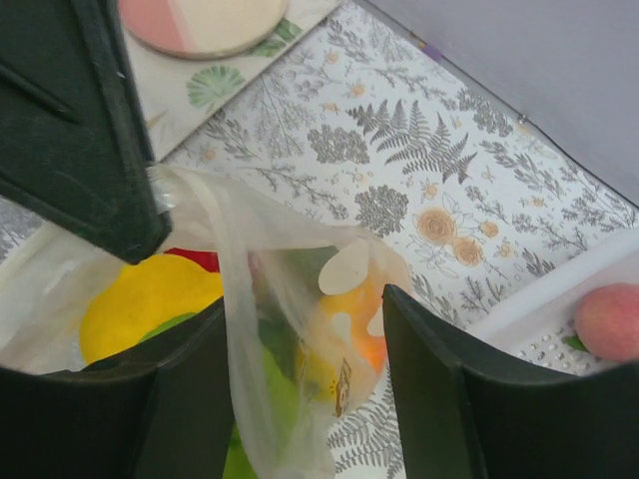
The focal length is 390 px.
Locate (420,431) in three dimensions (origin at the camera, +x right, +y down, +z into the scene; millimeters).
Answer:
(24, 45, 93)

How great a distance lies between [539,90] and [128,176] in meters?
0.50

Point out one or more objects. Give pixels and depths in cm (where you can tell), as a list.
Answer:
- round pink disc (200, 20): 47.6 cm
- bag (300, 300)

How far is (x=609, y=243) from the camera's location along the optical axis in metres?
0.30

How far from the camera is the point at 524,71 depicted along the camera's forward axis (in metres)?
0.46

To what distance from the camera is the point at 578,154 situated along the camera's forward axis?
464 mm

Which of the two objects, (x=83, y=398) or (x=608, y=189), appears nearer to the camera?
(x=83, y=398)

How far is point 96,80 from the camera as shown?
0.298 feet

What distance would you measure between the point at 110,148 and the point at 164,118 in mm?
379

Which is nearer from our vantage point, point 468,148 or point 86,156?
point 86,156

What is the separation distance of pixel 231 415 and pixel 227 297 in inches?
1.37

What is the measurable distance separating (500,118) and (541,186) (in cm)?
9.8

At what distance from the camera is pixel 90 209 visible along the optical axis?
0.313ft

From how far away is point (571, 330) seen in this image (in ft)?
1.22

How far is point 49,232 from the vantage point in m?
0.10

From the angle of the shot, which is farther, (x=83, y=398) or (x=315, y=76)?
(x=315, y=76)

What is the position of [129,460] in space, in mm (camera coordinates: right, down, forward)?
(-30, 34, 61)

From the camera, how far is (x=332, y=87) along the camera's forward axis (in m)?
0.47
